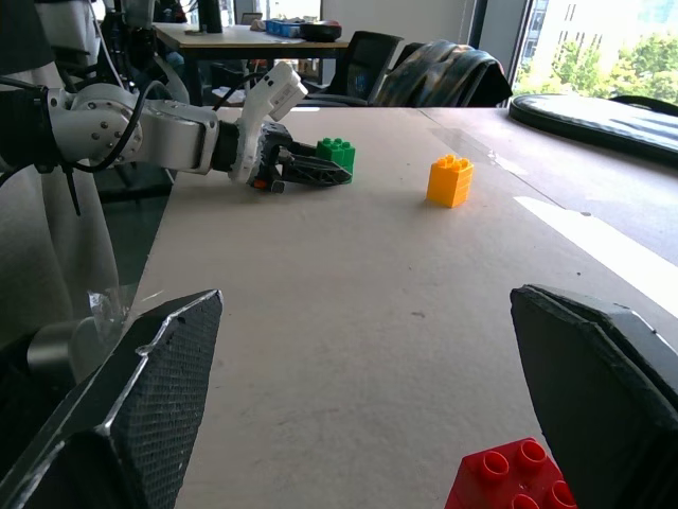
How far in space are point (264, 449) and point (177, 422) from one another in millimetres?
132

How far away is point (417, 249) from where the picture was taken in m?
0.343

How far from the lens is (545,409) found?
0.085 metres

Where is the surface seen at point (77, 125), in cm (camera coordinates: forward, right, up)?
(33.9, -20.4, 10.3)

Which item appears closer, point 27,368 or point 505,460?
point 505,460

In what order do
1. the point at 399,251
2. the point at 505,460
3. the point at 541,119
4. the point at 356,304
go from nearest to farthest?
1. the point at 505,460
2. the point at 356,304
3. the point at 399,251
4. the point at 541,119

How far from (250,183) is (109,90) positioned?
14.3cm

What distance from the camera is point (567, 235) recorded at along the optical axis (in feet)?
1.224

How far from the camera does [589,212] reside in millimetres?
415

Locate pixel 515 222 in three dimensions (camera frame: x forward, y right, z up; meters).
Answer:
(0.393, 0.171, 0.030)

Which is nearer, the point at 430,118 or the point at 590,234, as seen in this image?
the point at 590,234

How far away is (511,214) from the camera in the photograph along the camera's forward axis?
406 mm

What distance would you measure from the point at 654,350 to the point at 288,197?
0.374m

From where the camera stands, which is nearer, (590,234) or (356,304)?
(356,304)

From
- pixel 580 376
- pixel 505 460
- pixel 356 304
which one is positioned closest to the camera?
pixel 580 376

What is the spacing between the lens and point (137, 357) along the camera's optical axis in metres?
0.068

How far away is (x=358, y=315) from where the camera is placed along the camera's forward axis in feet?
0.894

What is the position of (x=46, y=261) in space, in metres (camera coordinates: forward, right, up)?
(0.712, -0.482, -0.013)

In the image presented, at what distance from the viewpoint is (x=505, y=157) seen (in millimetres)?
554

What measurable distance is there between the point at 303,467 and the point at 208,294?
12.6 cm

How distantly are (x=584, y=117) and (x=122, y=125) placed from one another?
0.669 meters

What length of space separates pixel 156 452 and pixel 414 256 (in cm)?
28.5

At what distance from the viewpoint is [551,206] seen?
0.425 metres
